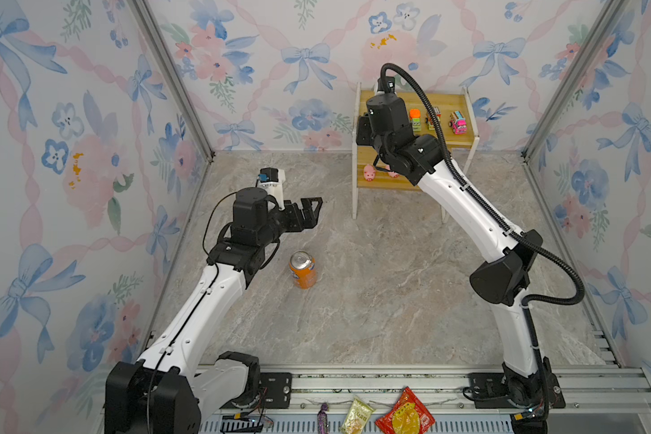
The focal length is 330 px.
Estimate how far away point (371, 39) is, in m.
0.948
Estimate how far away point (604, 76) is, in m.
0.909
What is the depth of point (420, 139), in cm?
59.3
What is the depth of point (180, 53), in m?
0.963
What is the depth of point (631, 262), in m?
0.821
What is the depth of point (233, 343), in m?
0.824
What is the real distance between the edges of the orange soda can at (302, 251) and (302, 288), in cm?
11.6
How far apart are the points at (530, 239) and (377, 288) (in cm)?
47.9
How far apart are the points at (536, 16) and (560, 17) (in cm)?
6.4
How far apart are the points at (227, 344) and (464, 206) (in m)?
0.663
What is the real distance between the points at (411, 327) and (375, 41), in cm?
78.1
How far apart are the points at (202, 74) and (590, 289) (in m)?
1.307
